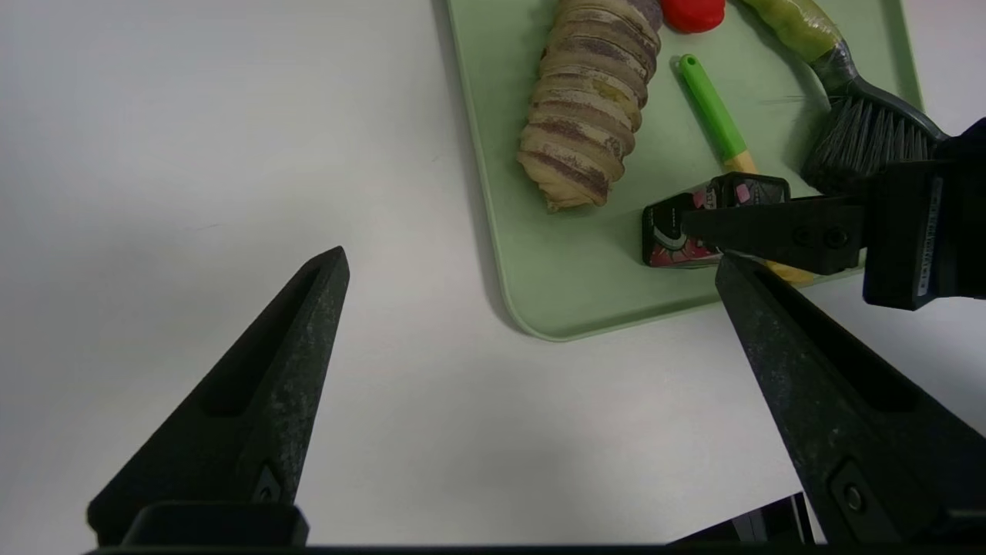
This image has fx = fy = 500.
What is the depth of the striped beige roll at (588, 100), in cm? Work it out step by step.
Physical size ~ 6.4 cm
Edge pixels: (534, 86), (641, 114)
Apparent size = sqrt((641 - 534)**2 + (114 - 86)**2) = 111 px
Depth = focal length * physical size / apparent size = 500 * 6.4 / 111 = 28.8 cm
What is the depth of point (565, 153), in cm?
27.2
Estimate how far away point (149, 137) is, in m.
0.248
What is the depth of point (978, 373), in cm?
40.6
